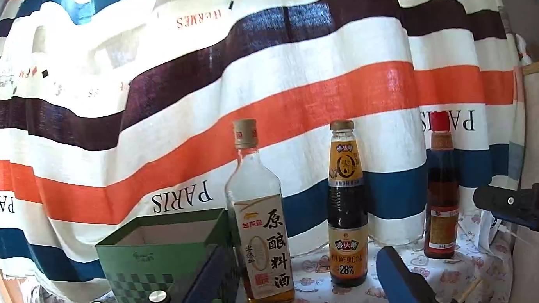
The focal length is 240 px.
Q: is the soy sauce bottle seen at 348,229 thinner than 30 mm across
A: no
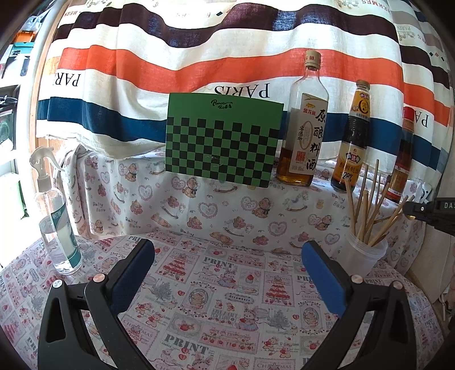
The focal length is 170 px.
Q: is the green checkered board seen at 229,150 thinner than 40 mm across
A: no
